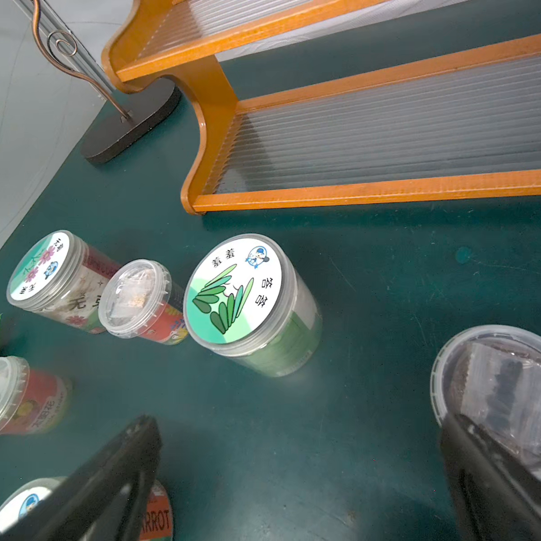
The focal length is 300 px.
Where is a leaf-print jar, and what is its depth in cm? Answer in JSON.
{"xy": [253, 314], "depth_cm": 20.2}
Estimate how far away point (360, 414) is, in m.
0.230
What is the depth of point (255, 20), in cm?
22.6
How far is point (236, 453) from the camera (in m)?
0.247
